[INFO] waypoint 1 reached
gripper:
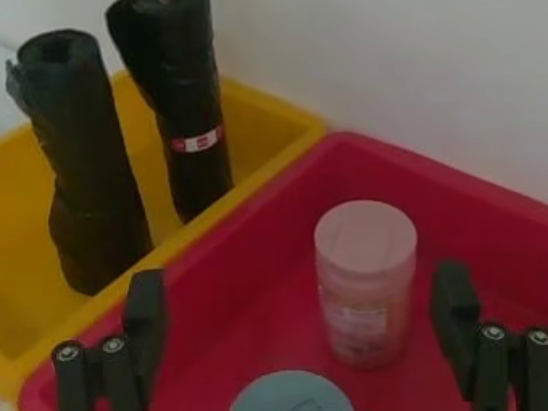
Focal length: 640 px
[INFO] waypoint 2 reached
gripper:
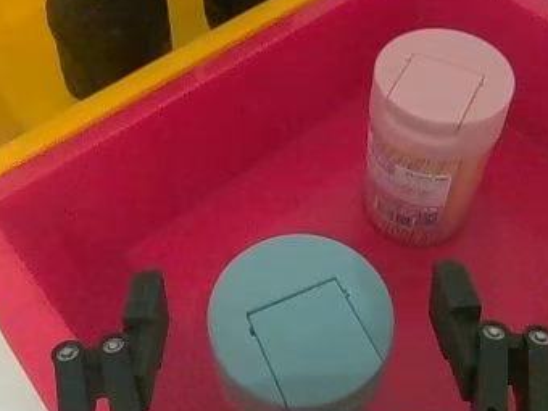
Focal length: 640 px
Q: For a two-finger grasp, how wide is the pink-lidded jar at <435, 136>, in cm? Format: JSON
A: {"answer_cm": 4.5}
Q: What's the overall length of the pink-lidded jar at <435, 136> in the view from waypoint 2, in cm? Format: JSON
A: {"answer_cm": 8.9}
